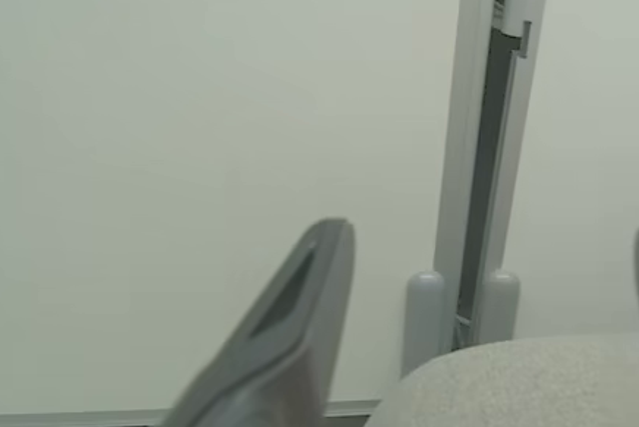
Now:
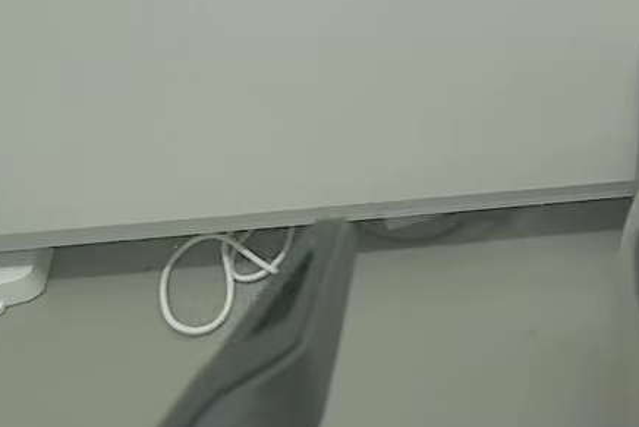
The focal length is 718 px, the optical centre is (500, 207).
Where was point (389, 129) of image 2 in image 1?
[157, 340]
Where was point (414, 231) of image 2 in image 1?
out of view
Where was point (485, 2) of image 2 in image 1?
[263, 234]
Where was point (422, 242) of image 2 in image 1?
out of view
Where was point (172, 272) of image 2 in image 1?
out of view
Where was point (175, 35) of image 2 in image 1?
out of view
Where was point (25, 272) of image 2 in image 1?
out of view
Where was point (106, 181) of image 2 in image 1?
out of view
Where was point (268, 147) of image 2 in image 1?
[27, 349]
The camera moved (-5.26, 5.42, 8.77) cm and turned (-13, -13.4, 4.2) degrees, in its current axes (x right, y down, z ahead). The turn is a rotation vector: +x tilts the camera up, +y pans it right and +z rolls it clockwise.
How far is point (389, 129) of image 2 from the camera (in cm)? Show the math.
Match in image 1: (157, 340)
Lens distortion: small
With the camera's turn undone = (157, 340) rotated by (13, 13.4, -4.2) degrees = (354, 188)
Shift in y = 188 - 129 = 59 px
Pixels from centre = 188 - 207 = -19 px
Depth = (focal length * move down - pixels from centre * move ahead) / shift = (718 * 5.42 - (-19) * 8.77) / 59 = (3891.56 - (-166.63)) / 59 = 4058.19 / 59 = 68.8 cm
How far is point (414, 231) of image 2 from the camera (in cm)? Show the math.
Match in image 1: out of view, so can't triangulate
Depth by eye ~ 82.1 cm
